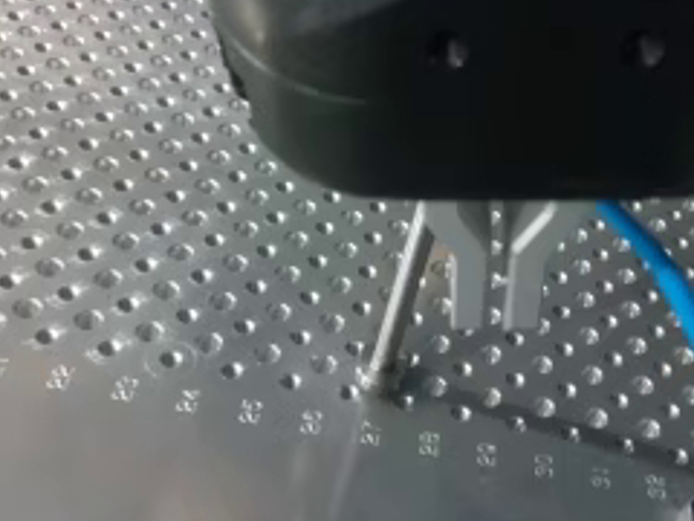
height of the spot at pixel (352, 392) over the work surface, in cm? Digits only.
0.0
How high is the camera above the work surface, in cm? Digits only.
24.1
